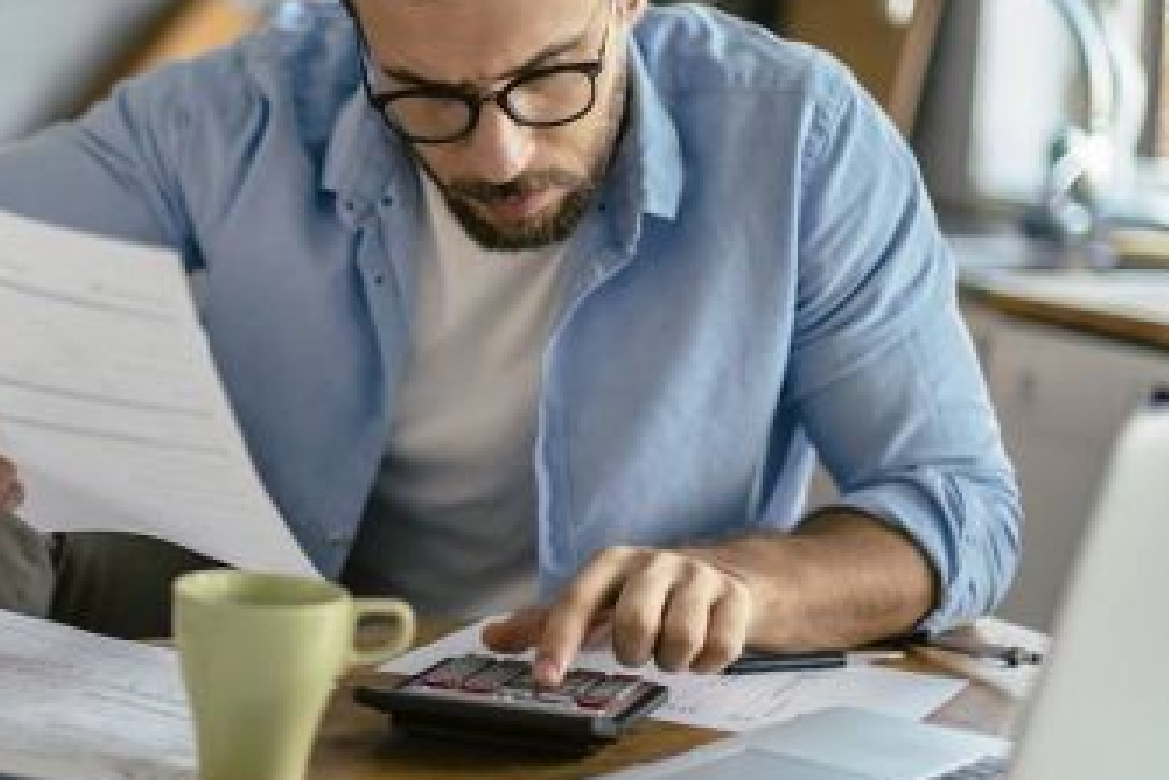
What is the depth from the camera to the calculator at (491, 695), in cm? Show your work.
Opposite edges: (360, 685), (640, 720)
Physical size parallel to the image plane ≈ 14.6 cm
Size in pixels = √((640 − 360)² + (720 − 685)²) = 282 px
Focal length ≈ 2850 px
Distance = focal length × physical size / size in pixels = 2850 × 14.6 / 282 = 147.6 cm
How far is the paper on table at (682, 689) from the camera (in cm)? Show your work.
Opposite edges: (392, 660), (943, 707)
Physical size parallel to the image plane ≈ 31.2 cm
Size in pixels = √((943 − 392)² + (707 − 660)²) = 553 px
Distance = focal length × physical size / size in pixels = 2850 × 31.2 / 553 = 160.8 cm
